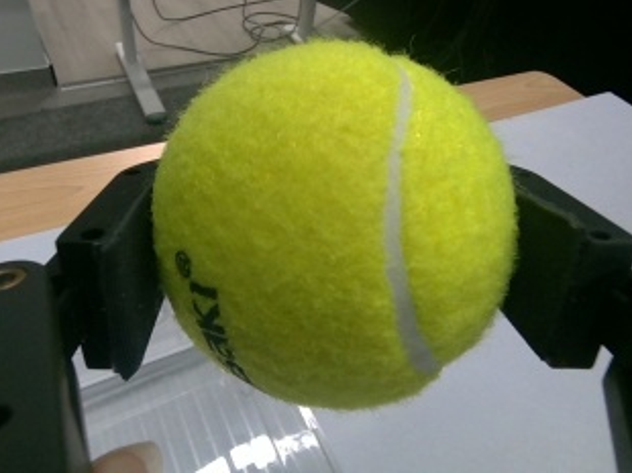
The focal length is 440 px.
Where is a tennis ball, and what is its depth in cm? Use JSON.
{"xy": [333, 202], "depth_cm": 5.0}
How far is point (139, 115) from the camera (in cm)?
159.3
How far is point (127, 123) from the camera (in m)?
1.552
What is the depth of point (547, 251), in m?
0.081
